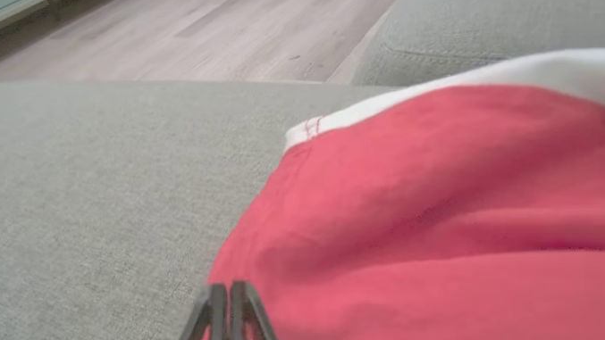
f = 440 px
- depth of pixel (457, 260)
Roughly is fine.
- It's roughly 12 centimetres from the lens.
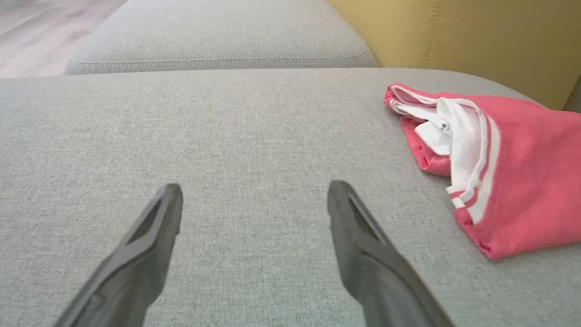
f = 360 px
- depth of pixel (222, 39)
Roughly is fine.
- It's roughly 61 centimetres from the lens.
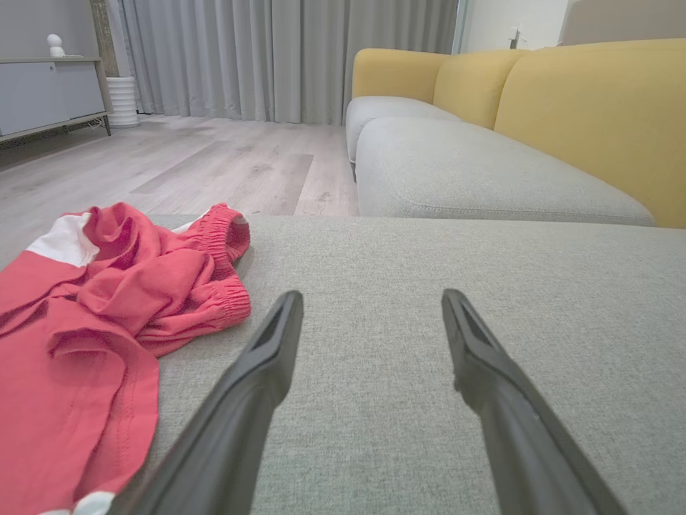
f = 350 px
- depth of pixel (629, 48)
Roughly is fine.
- It's roughly 85 centimetres from the lens.
